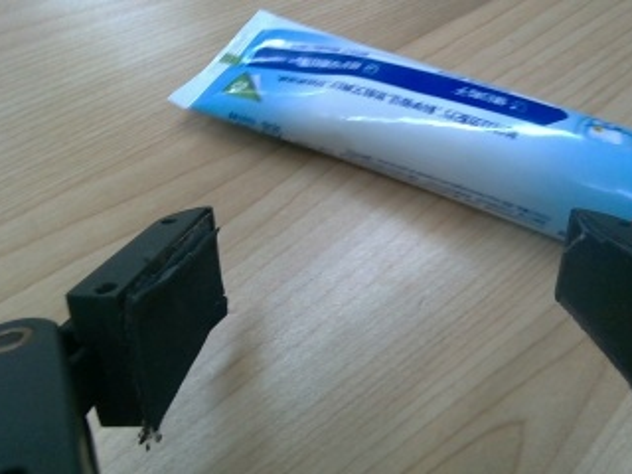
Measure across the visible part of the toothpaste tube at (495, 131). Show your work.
True size ≈ 3.6 cm
Endpoints: (472, 204), (508, 91)
Size in pixels = √((508 - 472)² + (204 - 91)²) = 119 px
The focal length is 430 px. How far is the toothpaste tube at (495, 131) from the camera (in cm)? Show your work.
Distance = focal length × true size / size in pixels = 430 × 3.6 / 119 = 13.0 cm
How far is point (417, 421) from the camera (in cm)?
11.5
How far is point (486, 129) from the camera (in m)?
0.125
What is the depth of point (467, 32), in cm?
19.0
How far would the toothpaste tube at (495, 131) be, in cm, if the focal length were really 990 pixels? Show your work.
Distance = focal length × true size / size in pixels = 990 × 3.6 / 119 = 29.9 cm
